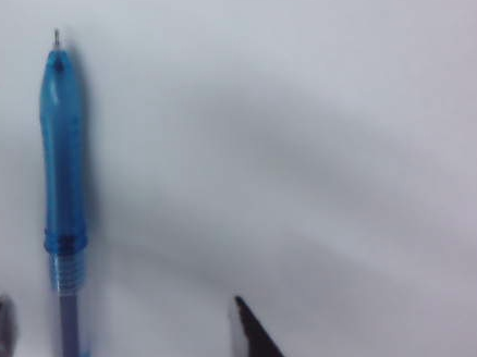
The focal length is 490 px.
Estimate the straight-line distance from the gripper tips to the pen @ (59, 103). I need it in centimeters. Round it. Digits only. 5
